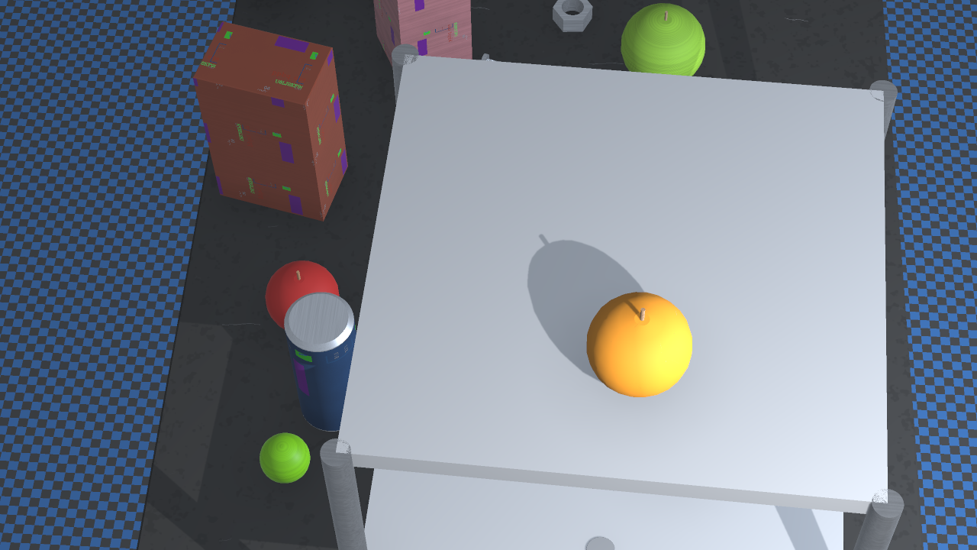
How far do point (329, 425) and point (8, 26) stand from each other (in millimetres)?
1314

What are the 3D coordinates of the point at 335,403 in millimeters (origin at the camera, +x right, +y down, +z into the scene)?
(-120, 101, 1439)

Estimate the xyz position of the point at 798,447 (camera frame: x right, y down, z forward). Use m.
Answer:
(0.180, 0.100, 1.063)

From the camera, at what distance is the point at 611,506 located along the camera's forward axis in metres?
1.234

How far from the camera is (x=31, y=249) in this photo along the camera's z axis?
235.9 cm

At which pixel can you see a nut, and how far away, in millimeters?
(569,20), 1695 millimeters

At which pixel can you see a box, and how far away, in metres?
(272,120), 1.489 metres

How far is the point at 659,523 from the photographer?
4.023 ft

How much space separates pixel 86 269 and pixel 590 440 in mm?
1400

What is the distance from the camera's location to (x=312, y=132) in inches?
58.88

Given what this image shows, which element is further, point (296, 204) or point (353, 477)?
point (296, 204)

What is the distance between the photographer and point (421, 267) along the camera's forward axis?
113.5cm

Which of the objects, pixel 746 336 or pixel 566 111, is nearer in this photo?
pixel 746 336

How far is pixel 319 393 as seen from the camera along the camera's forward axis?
1.424 metres

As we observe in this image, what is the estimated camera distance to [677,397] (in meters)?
1.083

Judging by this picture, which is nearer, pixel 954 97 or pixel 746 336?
pixel 746 336

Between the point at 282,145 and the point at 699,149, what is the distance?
1.489 ft

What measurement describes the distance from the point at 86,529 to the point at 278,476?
2.576 ft

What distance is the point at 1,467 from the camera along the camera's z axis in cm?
218.7
